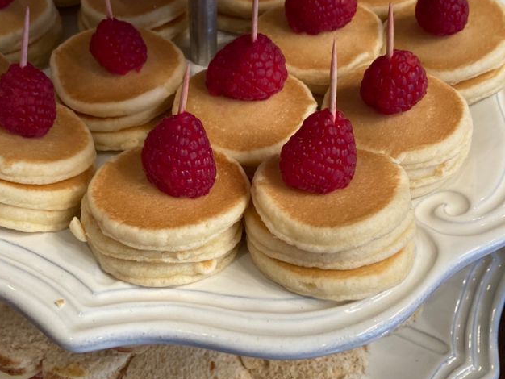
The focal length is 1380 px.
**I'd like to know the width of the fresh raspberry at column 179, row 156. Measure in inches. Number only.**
0.8

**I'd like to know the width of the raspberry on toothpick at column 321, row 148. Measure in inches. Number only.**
0.8

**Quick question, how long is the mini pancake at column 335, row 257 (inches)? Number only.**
1.7

